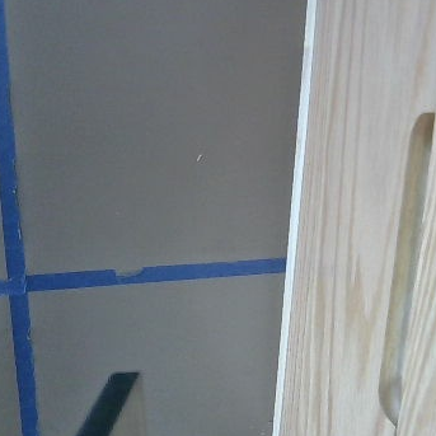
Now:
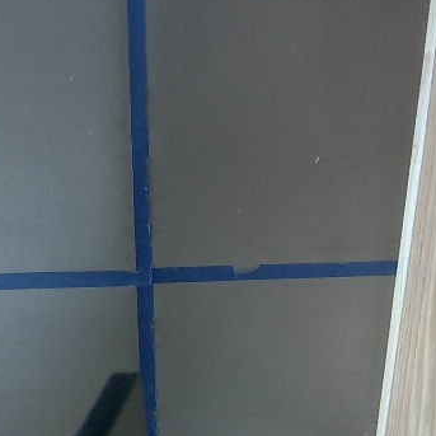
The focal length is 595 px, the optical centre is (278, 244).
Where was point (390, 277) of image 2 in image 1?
[280, 275]
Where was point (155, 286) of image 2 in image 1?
[30, 295]
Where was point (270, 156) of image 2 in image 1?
[148, 155]
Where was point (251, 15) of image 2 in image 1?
[121, 7]
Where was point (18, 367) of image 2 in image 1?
out of view
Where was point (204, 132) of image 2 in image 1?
[75, 130]
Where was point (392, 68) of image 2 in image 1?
[271, 63]
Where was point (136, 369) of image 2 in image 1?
[13, 383]
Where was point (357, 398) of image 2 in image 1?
[252, 398]
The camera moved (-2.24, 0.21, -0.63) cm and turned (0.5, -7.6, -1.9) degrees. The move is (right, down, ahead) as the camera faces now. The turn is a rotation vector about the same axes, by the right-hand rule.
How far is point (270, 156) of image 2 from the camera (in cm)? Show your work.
In image 1: (148, 155)
Lens distortion: small
Without the rotation = (148, 155) rotated by (-0.5, 7.6, 1.9) degrees = (232, 159)
Shift in x = 232 - 270 = -38 px
Pixels from centre = 232 - 278 = -46 px
Depth = (focal length × move right - pixels from centre × move ahead) / shift = (595 × (-2.24) - (-46) × (-0.63)) / (-38) = (-1332.8 - 28.98) / (-38) = -1361.78 / (-38) = 35.8 cm
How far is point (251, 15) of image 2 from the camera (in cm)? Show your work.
In image 1: (121, 7)
Lens distortion: small
Without the rotation = (121, 7) rotated by (-0.5, 7.6, 1.9) degrees = (211, 15)
Shift in x = 211 - 251 = -40 px
Pixels from centre = 211 - 278 = -67 px
Depth = (focal length × move right - pixels from centre × move ahead) / shift = (595 × (-2.24) - (-67) × (-0.63)) / (-40) = (-1332.8 - 42.21) / (-40) = -1375.01 / (-40) = 34.4 cm
